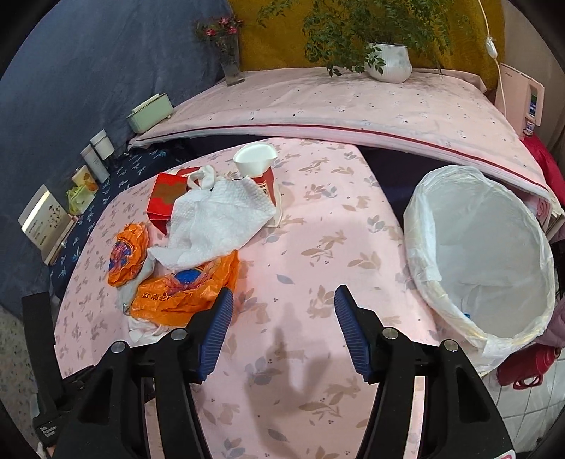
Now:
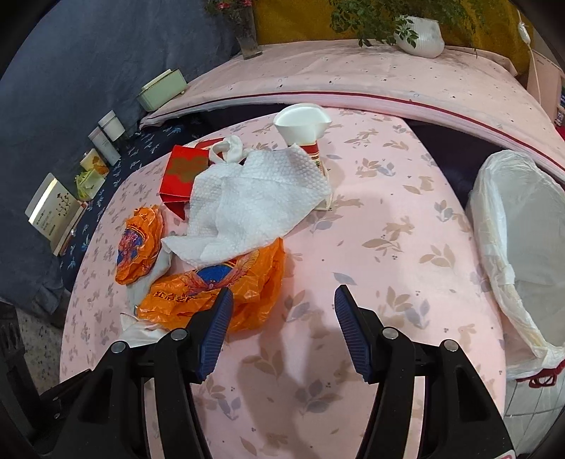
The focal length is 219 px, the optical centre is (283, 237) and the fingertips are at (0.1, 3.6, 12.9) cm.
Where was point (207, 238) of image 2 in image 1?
[183, 248]
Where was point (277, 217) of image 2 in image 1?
[235, 232]
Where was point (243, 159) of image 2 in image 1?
[212, 187]
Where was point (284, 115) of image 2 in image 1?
[242, 153]
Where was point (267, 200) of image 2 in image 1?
[228, 219]
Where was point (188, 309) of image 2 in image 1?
[169, 306]
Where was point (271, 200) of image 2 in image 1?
[231, 219]
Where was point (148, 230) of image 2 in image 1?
[136, 242]
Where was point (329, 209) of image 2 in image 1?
[278, 226]
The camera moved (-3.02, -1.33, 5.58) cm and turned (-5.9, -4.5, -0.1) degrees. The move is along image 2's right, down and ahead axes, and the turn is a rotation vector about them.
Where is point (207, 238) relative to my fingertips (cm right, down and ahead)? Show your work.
Match in image 1: (183, 248)
Lens distortion: too large to triangulate
Estimated depth ≈ 21.3 cm
Right of the camera ≈ -7.8 cm
Down from the camera ≈ 0.1 cm
From the fingertips = (right, down, depth) − fingertips = (-7.8, 0.1, 21.3) − (0.1, 3.6, 12.9) = (-7.9, -3.5, 8.4) cm
Would closing now pinch that exact spot? no
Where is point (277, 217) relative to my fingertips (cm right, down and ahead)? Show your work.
Match in image 1: (235, 232)
Lens distortion: small
Without the rotation = (235, 232) rotated by (5.9, 4.5, 0.1) degrees = (253, 209)
Disparity in x = 253 − 277 = -24 px
Pixels from centre = 253 − 283 = -30 px
Depth = (focal length × move right − pixels from centre × move ahead) ÷ disparity = (219 × (-3.02) − (-30) × 5.58) ÷ (-24) = (-661.38 − (-167.4)) ÷ (-24) = -493.98 ÷ (-24) = 20.6 cm
Right of the camera = (x − centre x) × depth ÷ focal length = (277 − 283) × 20.6 ÷ 219 = -0.6 cm
Down from the camera = (y − centre y) × depth ÷ focal length = (217 − 237) × 20.6 ÷ 219 = -1.9 cm
From the fingertips = (right, down, depth) − fingertips = (-0.6, -1.9, 20.6) − (0.1, 3.6, 12.9) = (-0.7, -5.5, 7.7) cm
Would closing now pinch that exact spot? no
